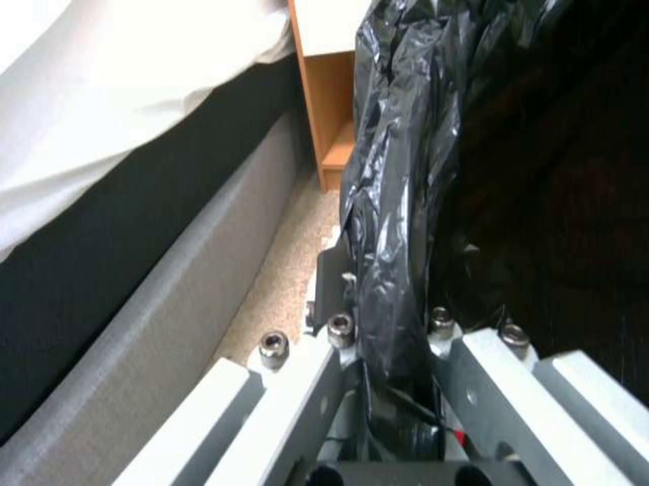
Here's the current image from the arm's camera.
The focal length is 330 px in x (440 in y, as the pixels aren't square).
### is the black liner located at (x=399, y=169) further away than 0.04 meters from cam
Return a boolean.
True

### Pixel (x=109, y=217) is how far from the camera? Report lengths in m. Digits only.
0.417

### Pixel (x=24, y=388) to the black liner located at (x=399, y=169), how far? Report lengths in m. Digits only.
0.464

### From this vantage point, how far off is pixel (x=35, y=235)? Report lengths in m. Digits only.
0.348

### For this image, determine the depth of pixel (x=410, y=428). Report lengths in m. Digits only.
0.096

